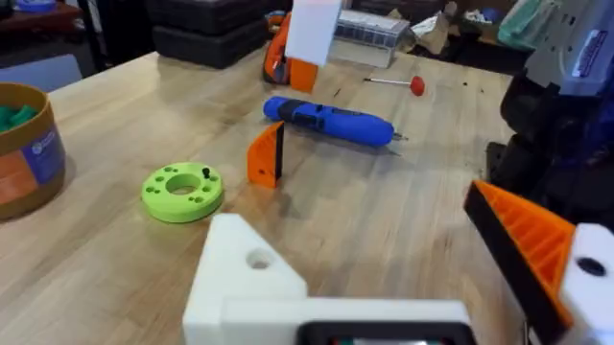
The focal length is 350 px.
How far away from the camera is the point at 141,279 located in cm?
31.8

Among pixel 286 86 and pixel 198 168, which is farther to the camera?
pixel 286 86

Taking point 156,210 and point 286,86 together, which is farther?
point 286,86

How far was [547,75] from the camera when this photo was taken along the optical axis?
0.35 meters

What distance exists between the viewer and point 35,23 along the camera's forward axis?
1.22m

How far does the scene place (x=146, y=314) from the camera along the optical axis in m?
0.29

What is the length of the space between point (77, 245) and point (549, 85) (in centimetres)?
49.5

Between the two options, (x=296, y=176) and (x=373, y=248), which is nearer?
(x=373, y=248)

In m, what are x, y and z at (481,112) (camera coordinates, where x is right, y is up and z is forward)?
(0.339, 0.121, 0.669)

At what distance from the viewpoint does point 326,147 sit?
1.718 ft

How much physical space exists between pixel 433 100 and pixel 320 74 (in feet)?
0.78

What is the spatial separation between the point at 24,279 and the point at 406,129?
0.53 m

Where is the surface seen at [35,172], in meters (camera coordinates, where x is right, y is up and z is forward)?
(-0.272, 0.003, 0.352)

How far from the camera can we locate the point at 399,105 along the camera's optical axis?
66.0 cm

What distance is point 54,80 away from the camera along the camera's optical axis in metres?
1.35

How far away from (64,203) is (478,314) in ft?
1.44

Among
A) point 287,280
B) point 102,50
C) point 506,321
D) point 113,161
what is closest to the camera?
point 287,280

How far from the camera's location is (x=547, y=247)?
15.6 centimetres

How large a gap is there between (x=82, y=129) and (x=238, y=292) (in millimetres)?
498

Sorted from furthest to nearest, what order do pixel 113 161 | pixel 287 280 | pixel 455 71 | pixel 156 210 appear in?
pixel 455 71
pixel 113 161
pixel 156 210
pixel 287 280

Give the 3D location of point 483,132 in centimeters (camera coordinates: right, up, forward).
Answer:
(31.0, 7.5, 60.5)

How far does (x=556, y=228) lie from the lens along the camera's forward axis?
159 mm

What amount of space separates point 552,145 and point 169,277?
1.357 ft
